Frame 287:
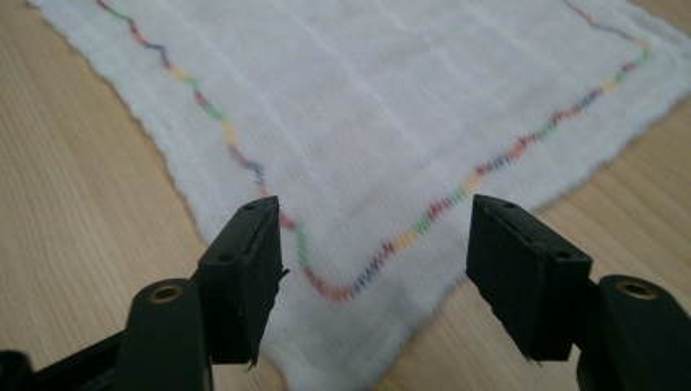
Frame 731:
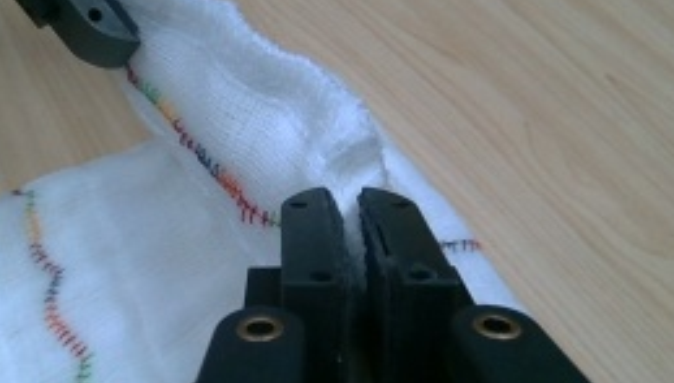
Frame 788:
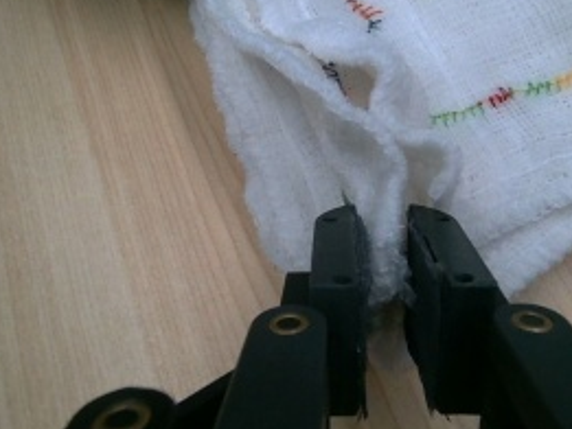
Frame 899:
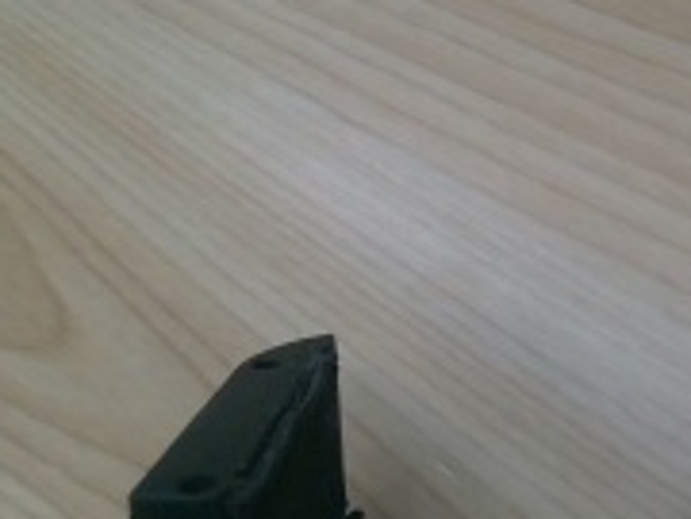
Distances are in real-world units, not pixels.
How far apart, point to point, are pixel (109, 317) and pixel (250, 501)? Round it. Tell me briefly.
Somewhere around 0.07 m.

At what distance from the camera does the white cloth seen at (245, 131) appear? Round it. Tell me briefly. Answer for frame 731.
Its depth is about 0.10 m.

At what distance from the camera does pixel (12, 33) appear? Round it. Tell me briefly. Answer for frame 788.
Close to 0.16 m.

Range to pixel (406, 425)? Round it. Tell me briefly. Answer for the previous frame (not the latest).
Roughly 0.10 m.

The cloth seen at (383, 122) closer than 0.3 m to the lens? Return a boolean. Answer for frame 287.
true

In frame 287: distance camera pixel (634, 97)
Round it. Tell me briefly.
I'd say 0.19 m.

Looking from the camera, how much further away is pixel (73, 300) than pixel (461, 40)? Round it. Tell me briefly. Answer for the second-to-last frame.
By about 0.02 m.

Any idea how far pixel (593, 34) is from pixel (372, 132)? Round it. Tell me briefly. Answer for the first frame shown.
0.16 m

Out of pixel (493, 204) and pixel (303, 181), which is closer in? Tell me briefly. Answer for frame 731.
Should be pixel (303, 181).

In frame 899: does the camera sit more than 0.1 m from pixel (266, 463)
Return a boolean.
false

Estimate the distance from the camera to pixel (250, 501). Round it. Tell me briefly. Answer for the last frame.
Roughly 0.07 m from the viewpoint.

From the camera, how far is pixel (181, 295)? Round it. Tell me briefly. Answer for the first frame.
0.06 m or so.

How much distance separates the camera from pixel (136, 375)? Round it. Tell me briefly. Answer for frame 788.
Pixel (136, 375) sits about 0.11 m away.

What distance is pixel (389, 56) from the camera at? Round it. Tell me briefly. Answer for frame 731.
The camera is 0.27 m from pixel (389, 56).

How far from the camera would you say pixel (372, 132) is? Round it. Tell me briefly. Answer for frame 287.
It's 0.17 m away.

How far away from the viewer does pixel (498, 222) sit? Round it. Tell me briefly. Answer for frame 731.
It's 0.22 m away.

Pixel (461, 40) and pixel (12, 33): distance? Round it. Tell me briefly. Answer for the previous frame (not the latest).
0.14 m or so.

